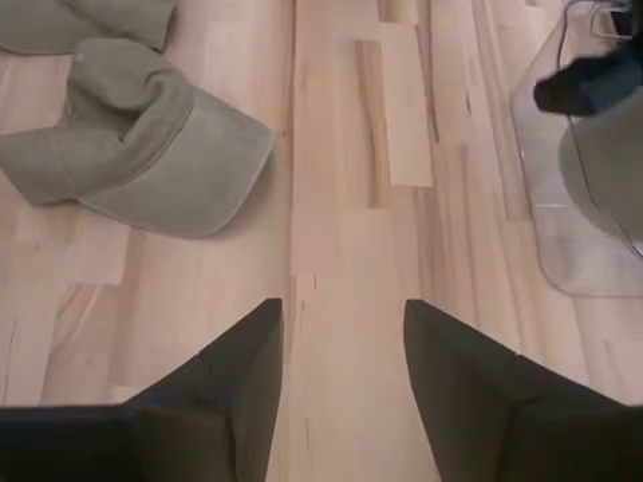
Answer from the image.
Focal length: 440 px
Operator: Is pixel (55, 279) in excess of 80 cm from the lens?
1: Yes 2: No
Robot: 2
Operator: Quick one: depth of pixel (98, 267)?
1: 35.3 cm 2: 51.1 cm 3: 24.4 cm
Robot: 1
Operator: What is the Euclidean distance between pixel (178, 284) and pixel (417, 263)?
1: 32.6 cm 2: 20.7 cm
Robot: 2
Operator: Where along the depth axis is pixel (213, 307), counting from the camera?
1: 35.4 cm 2: 56.8 cm 3: 22.1 cm
Robot: 1
Operator: Which object, pixel (113, 339) or pixel (417, 263), has more distance to the camera?
1: pixel (417, 263) 2: pixel (113, 339)
Robot: 1
Operator: how far between pixel (213, 307) and pixel (576, 130)
1: 62.1 cm 2: 121.8 cm 3: 31.6 cm
Robot: 3
Operator: Give an estimate of the distance between pixel (55, 279) and pixel (113, 339).
1: 7.1 cm 2: 4.3 cm
Robot: 1
Operator: Please tell me the depth of pixel (576, 130) as seen from the camera.
1: 59.7 cm 2: 33.8 cm 3: 105.3 cm
Robot: 2
